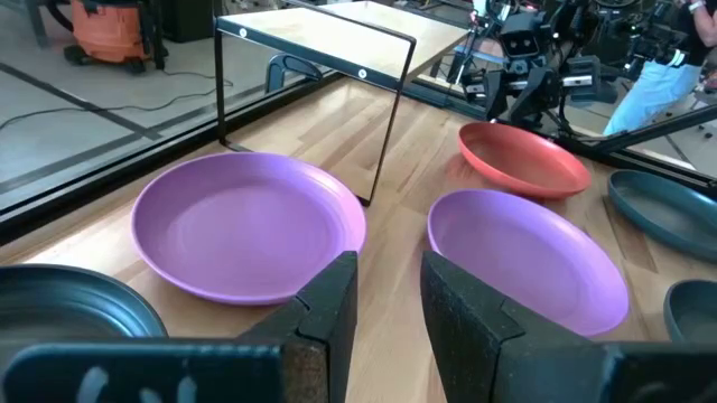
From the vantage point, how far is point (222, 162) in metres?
0.375

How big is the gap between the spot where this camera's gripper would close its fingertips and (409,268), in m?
0.239

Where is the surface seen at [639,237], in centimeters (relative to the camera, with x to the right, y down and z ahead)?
(36.7, 4.4, 47.4)

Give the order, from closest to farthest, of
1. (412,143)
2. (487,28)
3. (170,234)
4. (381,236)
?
(170,234), (381,236), (412,143), (487,28)

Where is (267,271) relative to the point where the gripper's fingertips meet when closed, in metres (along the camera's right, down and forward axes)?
(-0.088, 0.036, 0.191)

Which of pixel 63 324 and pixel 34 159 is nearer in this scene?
pixel 63 324

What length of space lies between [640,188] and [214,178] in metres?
0.639

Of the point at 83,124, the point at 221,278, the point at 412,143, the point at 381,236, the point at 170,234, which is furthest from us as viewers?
the point at 83,124

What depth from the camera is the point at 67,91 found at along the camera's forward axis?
2.239 meters

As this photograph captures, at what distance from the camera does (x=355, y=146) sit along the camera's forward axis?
516mm

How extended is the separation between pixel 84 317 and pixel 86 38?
3154mm

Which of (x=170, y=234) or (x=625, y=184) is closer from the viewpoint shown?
(x=170, y=234)

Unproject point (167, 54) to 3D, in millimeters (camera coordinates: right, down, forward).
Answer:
(-1619, -1258, 3010)

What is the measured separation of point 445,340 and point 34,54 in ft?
11.664

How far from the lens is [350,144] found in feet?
1.693

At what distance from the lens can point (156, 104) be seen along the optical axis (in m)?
2.335

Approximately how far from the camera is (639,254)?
441 mm

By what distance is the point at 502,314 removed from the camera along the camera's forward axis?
67 millimetres

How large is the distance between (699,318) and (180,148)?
0.574 m

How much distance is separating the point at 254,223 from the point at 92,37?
306.3 cm

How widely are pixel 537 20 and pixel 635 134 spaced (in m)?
0.329

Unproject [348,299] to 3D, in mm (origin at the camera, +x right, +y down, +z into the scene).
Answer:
(-3, 20, 77)

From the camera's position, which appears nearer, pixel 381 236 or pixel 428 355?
pixel 428 355

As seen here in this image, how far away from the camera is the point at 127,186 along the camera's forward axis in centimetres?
35.1

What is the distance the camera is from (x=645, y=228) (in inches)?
18.87

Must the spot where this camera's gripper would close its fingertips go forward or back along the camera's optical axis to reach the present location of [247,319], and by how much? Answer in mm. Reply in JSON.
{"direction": "forward", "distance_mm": 155}

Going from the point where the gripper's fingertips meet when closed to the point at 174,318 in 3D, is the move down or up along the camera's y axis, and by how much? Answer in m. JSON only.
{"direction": "down", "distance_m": 0.061}
